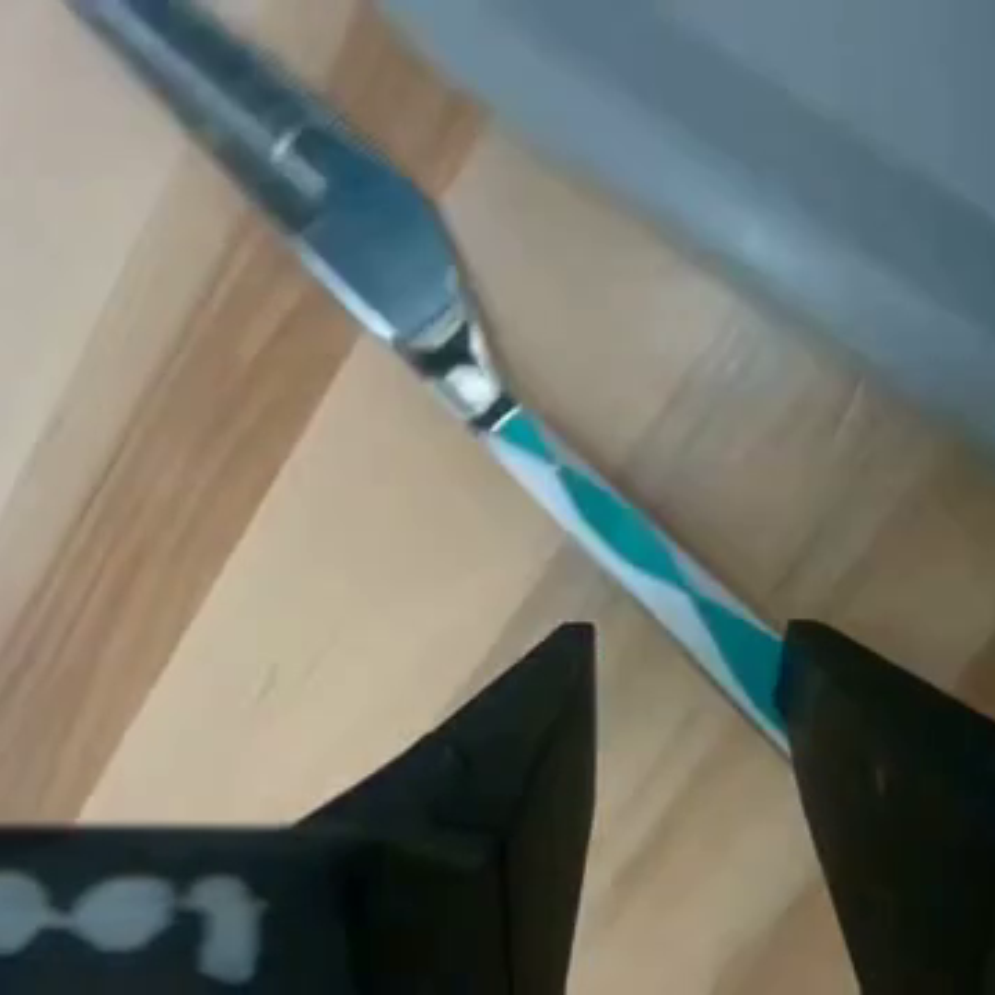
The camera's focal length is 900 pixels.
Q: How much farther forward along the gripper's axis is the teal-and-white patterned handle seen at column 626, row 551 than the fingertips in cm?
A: 1.3
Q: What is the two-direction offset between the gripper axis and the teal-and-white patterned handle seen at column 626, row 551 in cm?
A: left by 0.9, up by 0.9
